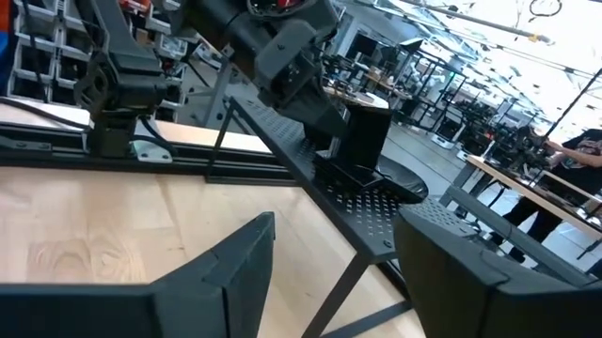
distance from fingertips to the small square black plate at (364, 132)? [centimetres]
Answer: 22.1 cm
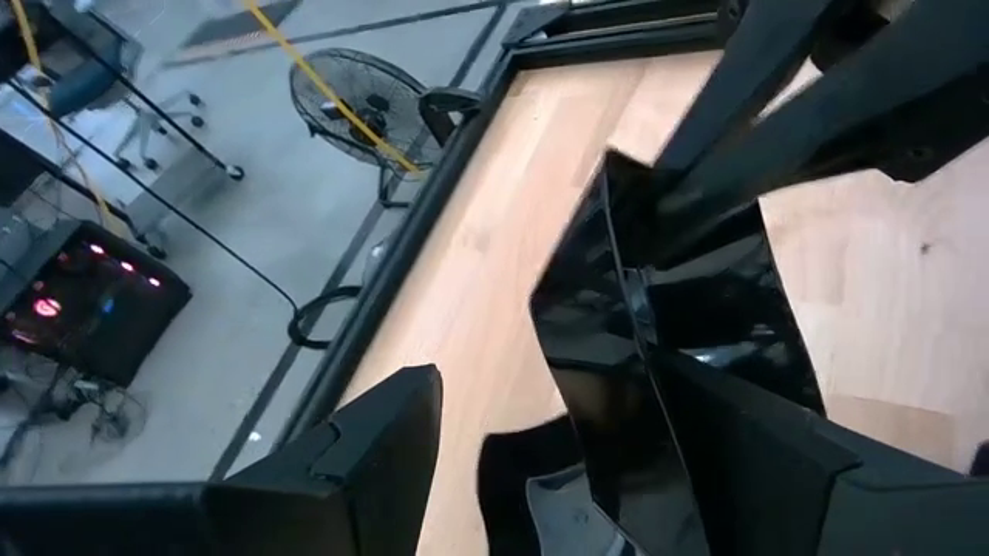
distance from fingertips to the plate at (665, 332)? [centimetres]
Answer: 4.1 cm
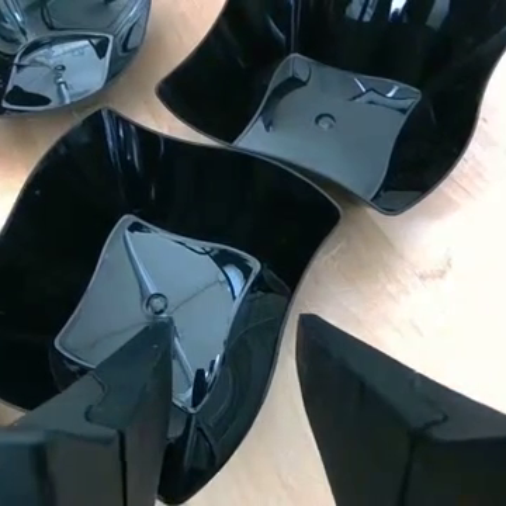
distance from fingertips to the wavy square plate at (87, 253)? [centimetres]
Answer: 7.1 cm
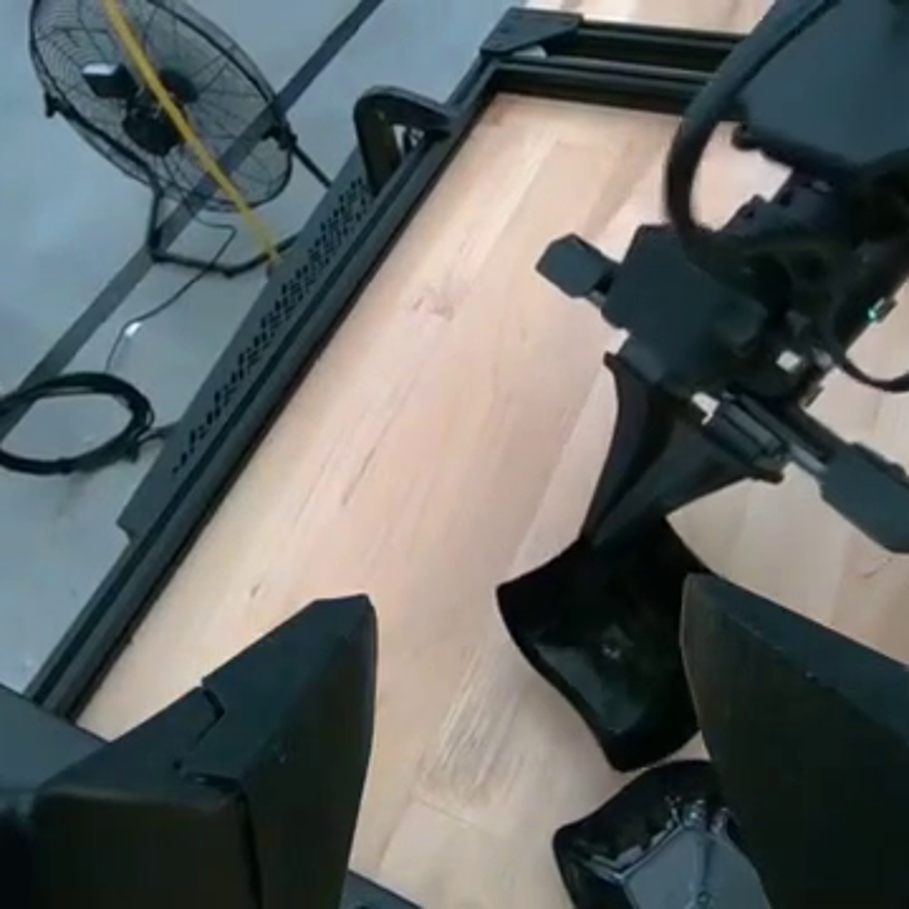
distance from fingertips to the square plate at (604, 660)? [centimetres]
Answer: 24.8 cm
